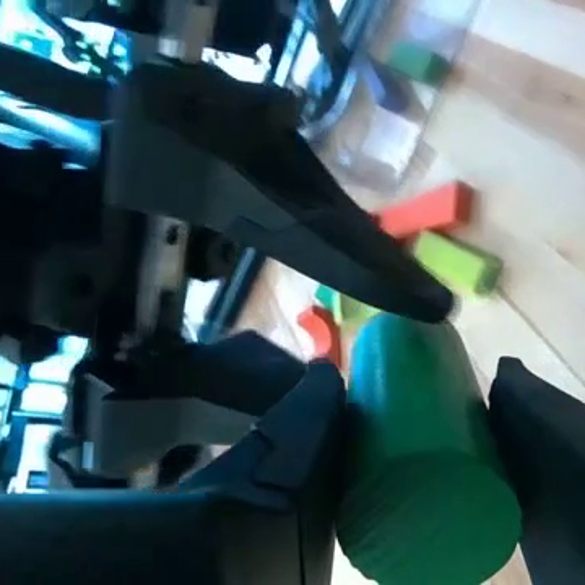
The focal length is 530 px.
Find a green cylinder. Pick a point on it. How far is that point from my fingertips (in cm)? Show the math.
Where the fingertips would meet: pixel (414, 389), depth ≈ 11.0 cm
Green cylinder: pixel (426, 439), depth ≈ 8.1 cm
Forward = object depth − fingertip depth = 8.1 − 11.0 = -2.9 cm
Right of the fingertips ≈ -0.1 cm
Down from the fingertips ≈ 0.3 cm
Straight-line distance = √(forward² + right² + down²) = √((-2.9)² + (-0.1)² + 0.3²) = 2.9 cm
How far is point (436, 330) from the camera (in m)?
0.12
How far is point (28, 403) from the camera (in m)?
3.52
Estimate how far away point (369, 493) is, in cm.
8.0
